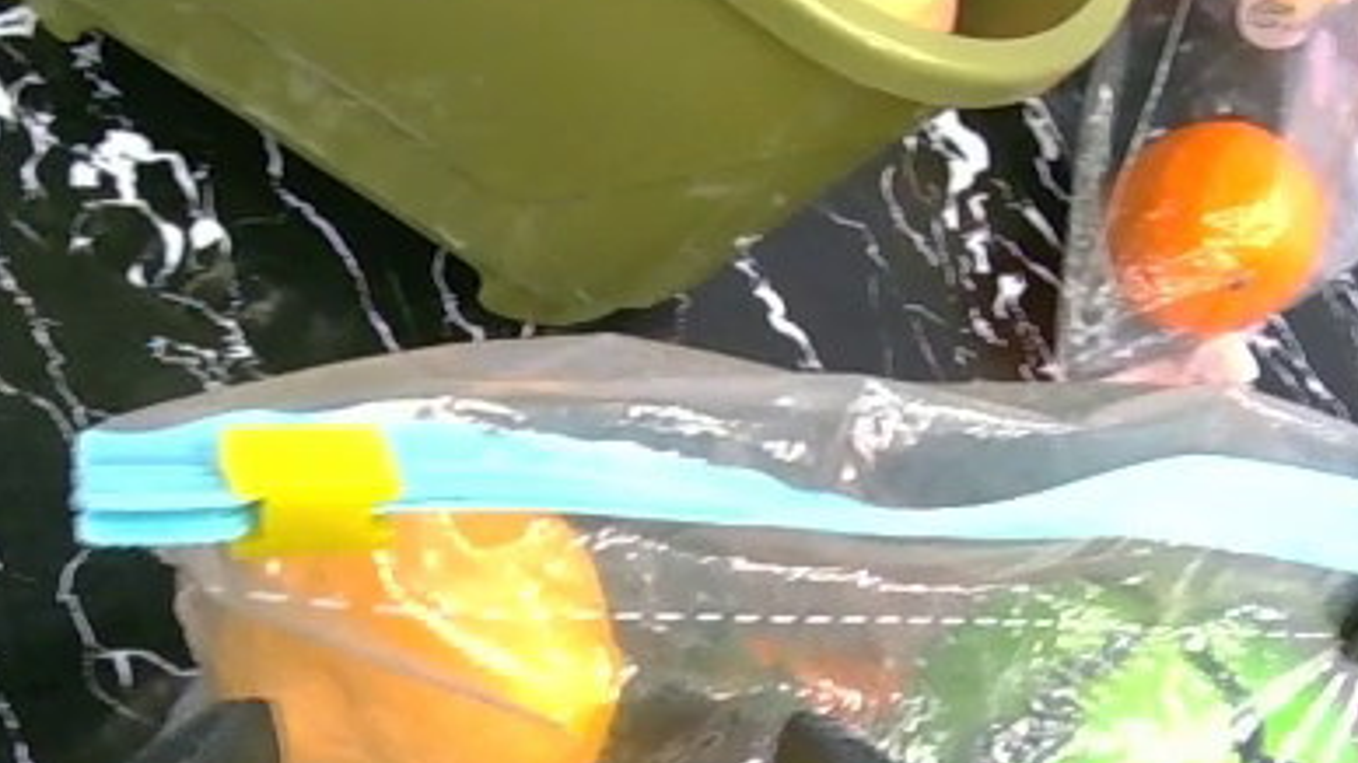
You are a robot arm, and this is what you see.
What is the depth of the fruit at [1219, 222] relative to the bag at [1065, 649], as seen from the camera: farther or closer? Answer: farther
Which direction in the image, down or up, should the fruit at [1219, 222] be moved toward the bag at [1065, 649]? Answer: down
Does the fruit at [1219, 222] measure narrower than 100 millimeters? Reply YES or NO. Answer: YES
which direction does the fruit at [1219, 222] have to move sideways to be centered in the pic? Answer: left
